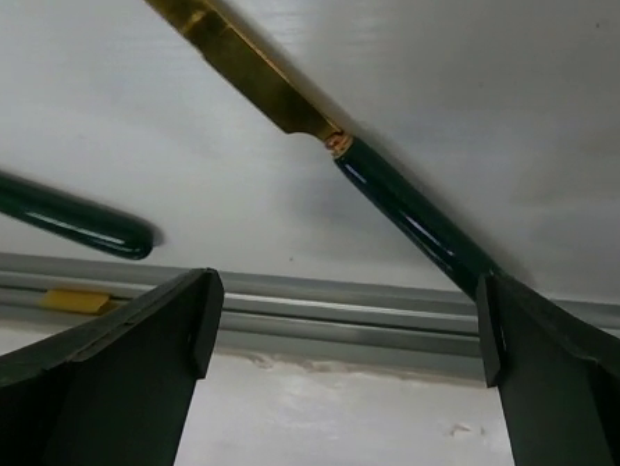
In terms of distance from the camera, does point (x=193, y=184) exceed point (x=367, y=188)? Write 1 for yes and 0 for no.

1

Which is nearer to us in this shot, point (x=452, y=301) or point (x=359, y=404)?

Point (x=452, y=301), by the look of it.

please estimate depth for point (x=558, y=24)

Depth: 0.12 meters.

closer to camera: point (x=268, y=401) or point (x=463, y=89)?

That's point (x=463, y=89).

